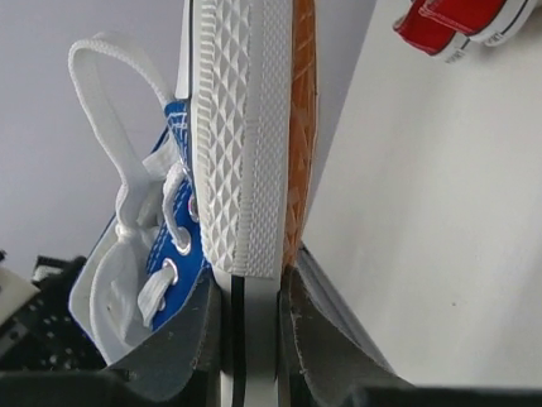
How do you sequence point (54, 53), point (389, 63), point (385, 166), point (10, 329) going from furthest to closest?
point (54, 53)
point (389, 63)
point (385, 166)
point (10, 329)

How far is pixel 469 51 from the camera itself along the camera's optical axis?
1.716ft

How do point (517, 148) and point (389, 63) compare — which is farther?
point (389, 63)

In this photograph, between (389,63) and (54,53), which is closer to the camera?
(389,63)

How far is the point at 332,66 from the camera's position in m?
0.89

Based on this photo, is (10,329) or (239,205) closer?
(239,205)

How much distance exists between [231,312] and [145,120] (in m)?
0.78

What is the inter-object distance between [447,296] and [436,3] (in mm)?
261

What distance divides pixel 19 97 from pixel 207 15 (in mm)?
817

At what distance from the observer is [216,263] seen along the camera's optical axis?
11.8 centimetres

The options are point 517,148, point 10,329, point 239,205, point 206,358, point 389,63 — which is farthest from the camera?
point 389,63

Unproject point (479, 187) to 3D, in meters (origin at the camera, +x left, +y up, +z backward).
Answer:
(-0.193, 0.015, -0.458)

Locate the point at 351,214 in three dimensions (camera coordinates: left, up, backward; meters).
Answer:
(-0.117, -0.016, -0.722)

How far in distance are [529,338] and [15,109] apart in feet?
2.64

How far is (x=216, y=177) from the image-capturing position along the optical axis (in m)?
0.11

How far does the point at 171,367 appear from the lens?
76 millimetres

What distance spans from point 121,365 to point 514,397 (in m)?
0.06

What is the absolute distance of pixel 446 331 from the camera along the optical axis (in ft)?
1.49

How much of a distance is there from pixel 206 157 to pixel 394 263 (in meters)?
0.49

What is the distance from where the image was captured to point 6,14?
2.537 feet

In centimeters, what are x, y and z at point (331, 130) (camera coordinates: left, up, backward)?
(-10.9, 13.1, -89.8)

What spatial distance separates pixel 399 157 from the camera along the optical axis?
2.034ft

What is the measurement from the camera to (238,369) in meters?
0.12
